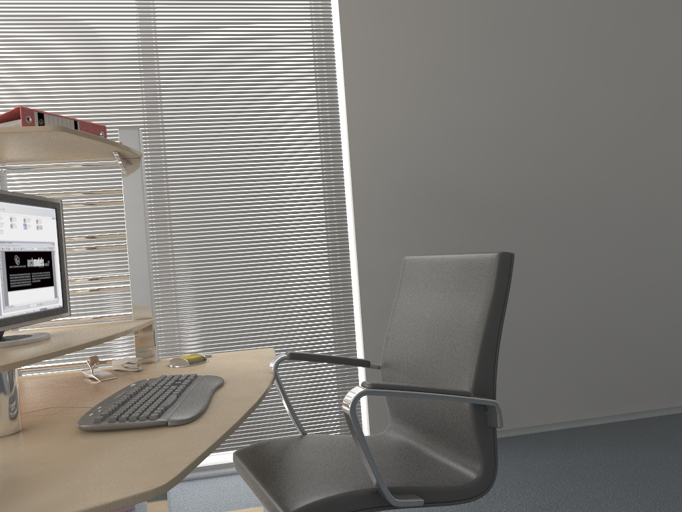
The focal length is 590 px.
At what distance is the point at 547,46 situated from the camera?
3306 mm

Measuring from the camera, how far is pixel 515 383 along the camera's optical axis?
326cm

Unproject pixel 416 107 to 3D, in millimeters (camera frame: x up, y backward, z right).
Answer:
(799, -3171, 406)

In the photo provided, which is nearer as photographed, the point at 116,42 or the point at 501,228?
the point at 116,42

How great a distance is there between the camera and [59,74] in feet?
9.59

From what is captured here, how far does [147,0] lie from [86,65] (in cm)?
45

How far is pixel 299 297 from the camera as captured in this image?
313 centimetres

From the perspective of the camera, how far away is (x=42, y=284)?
68.1 inches

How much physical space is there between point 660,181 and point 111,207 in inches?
120

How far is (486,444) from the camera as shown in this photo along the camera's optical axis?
4.75 feet

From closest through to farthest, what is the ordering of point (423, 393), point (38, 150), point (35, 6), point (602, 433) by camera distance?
1. point (423, 393)
2. point (38, 150)
3. point (35, 6)
4. point (602, 433)

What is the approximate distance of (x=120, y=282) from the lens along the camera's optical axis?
9.72ft

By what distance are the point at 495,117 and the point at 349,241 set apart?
3.46 ft

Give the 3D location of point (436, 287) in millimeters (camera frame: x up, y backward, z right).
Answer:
(-89, -1700, 275)

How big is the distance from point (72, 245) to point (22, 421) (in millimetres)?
1695

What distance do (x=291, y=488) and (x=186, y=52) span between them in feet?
7.88

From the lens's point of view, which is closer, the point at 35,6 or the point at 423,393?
the point at 423,393

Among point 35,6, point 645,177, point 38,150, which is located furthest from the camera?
point 645,177

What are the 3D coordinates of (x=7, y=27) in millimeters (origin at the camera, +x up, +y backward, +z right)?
(1110, -2874, -1622)

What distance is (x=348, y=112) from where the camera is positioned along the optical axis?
3.10m

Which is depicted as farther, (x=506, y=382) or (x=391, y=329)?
(x=506, y=382)

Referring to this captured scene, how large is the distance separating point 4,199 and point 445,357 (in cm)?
124

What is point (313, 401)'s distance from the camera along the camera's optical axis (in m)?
3.13
